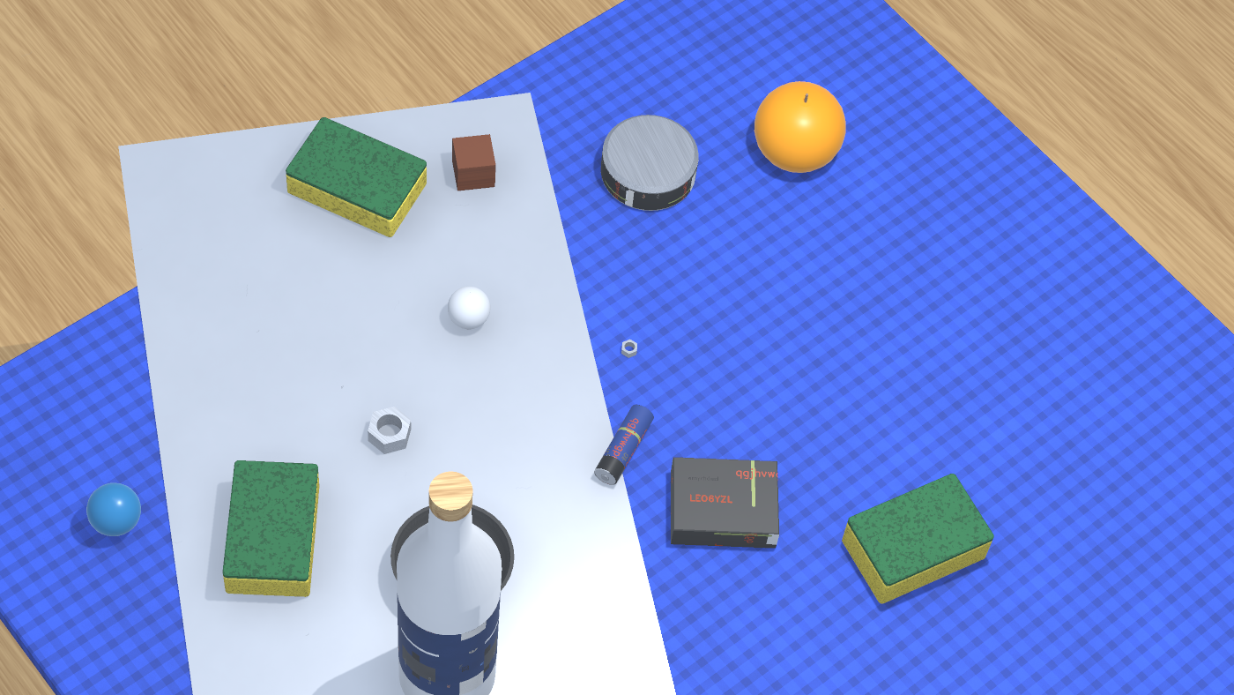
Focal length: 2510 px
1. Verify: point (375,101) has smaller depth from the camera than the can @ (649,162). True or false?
false
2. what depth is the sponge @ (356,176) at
Measured from the camera, the sponge @ (356,176) is 2.18 m away.
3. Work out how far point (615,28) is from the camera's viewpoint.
Seen from the camera, point (615,28) lies at a depth of 2.33 m.
